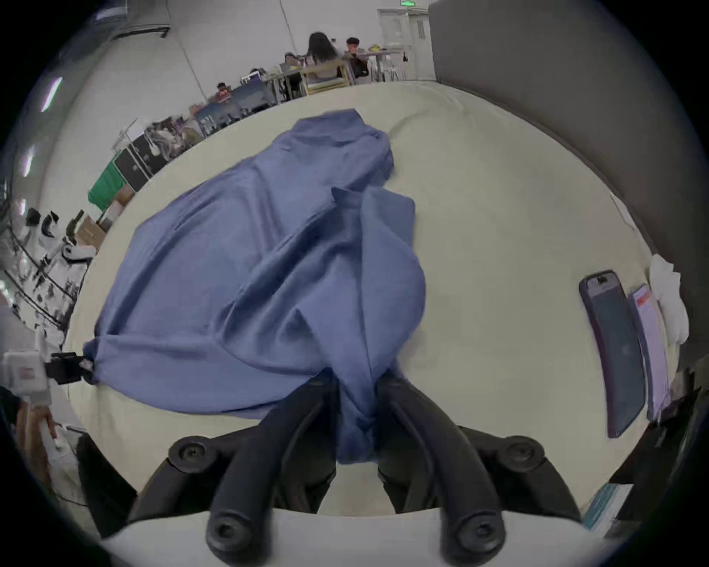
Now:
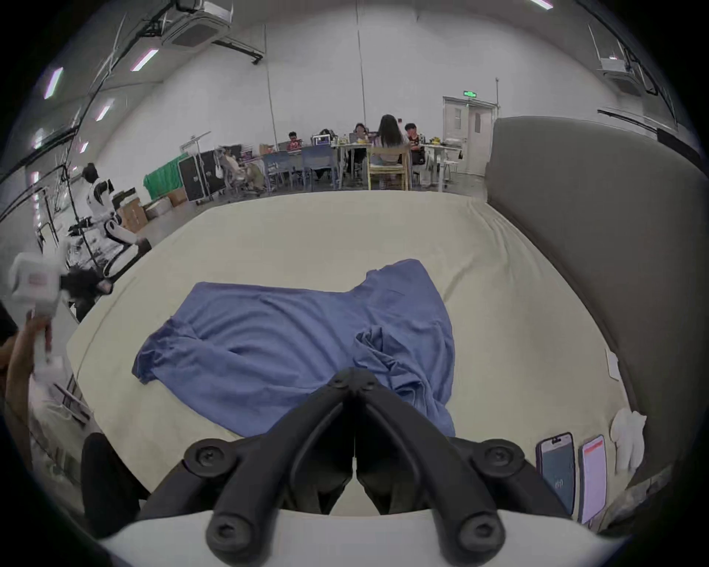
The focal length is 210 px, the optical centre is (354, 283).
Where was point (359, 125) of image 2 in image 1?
[288, 55]
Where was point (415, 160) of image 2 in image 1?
[357, 73]
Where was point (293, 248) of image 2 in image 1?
[219, 160]
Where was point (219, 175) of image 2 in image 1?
[156, 152]
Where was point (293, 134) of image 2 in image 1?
[221, 85]
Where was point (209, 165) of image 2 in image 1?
[143, 148]
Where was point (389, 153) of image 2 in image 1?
[325, 68]
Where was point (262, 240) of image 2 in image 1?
[192, 170]
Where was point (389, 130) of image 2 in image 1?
[320, 48]
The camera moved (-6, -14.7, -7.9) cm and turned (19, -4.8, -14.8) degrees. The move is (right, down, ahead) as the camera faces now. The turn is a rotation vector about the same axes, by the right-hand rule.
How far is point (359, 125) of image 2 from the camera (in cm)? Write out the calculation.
Match in image 1: (288, 55)
Lens distortion: too large to triangulate
Depth by eye ≈ 385.2 cm
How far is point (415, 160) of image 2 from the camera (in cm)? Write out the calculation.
Match in image 1: (357, 73)
Lens distortion: too large to triangulate
Depth by eye ≈ 345.1 cm
